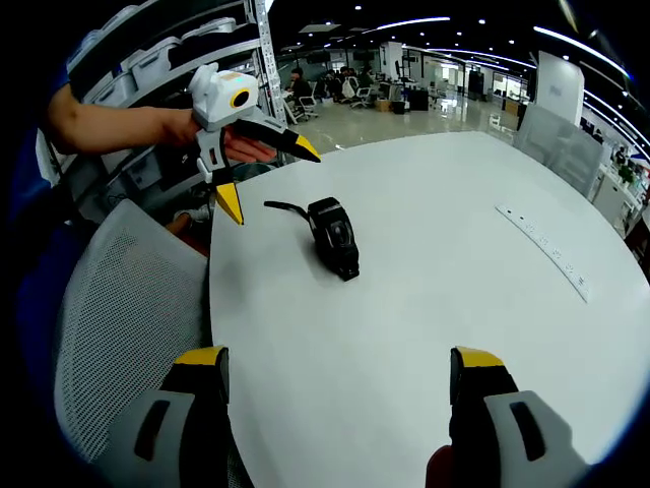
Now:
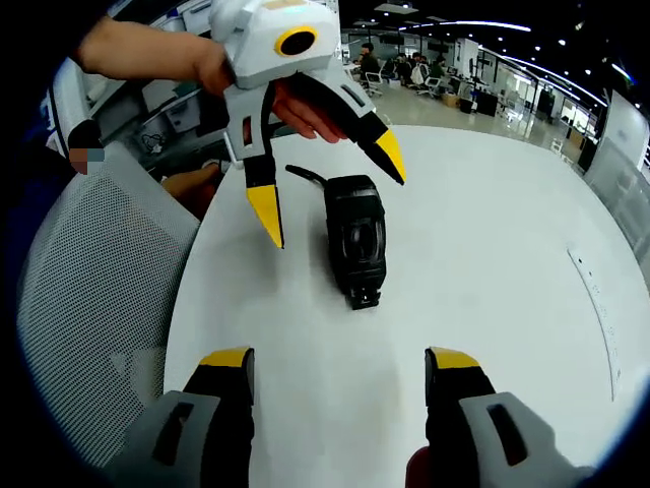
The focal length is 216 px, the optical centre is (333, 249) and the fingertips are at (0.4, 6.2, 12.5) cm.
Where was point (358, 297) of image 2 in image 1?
[346, 271]
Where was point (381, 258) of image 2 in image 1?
[353, 243]
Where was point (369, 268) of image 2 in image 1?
[347, 251]
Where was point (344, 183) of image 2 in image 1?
[318, 205]
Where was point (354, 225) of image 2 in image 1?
[332, 225]
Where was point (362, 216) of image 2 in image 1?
[335, 220]
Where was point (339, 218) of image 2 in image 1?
[322, 224]
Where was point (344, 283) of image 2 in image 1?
[333, 267]
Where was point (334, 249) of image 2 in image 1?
[321, 247]
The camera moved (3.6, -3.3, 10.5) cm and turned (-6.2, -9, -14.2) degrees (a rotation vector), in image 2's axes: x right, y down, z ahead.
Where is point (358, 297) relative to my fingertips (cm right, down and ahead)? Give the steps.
Match in image 1: (346, 271)
Lens distortion: small
Corrected for the turn = (346, 271) rotated by (6.2, 9, 14.2) degrees = (377, 255)
Parallax in y = 255 - 297 = -42 px
Pixels from centre = 255 - 249 = 6 px
Depth = (focal length · move down - pixels from centre · move ahead) / parallax = (216 · (-3.3) - 6 · 10.5) / (-42) = (-712.8 - 63) / (-42) = -775.8 / (-42) = 18.5 cm
Right of the camera ≈ 2.2 cm
Down from the camera ≈ 4.3 cm
From the fingertips = (right, down, depth) - fingertips = (2.2, 4.3, 18.5) - (0.4, 6.2, 12.5) = (1.8, -1.9, 6.0) cm
Between the fingers? no
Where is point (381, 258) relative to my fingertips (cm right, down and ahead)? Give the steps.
Match in image 1: (353, 243)
Lens distortion: small
Corrected for the turn = (353, 243) rotated by (6.2, 9, 14.2) degrees = (392, 229)
Parallax in y = 229 - 258 = -29 px
Pixels from centre = 229 - 249 = -20 px
Depth = (focal length · move down - pixels from centre · move ahead) / parallax = (216 · (-3.3) - (-20) · 10.5) / (-29) = (-712.8 - (-210)) / (-29) = -502.8 / (-29) = 17.3 cm
Right of the camera = (x - centre x) · depth / focal length = (381 - 333) · 17.3 / 216 = 3.8 cm
Down from the camera = (y - centre y) · depth / focal length = (258 - 249) · 17.3 / 216 = 0.7 cm
From the fingertips = (right, down, depth) - fingertips = (3.8, 0.7, 17.3) - (0.4, 6.2, 12.5) = (3.4, -5.5, 4.8) cm
Between the fingers? no
